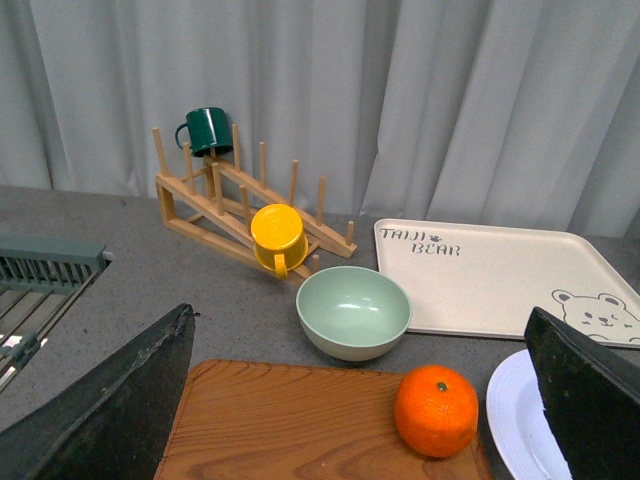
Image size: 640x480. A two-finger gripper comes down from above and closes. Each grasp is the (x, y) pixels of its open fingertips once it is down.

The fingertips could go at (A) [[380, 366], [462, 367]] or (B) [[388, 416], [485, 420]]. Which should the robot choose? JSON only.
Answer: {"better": "B", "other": "misses"}

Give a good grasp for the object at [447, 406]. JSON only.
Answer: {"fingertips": [[389, 389], [485, 433]]}

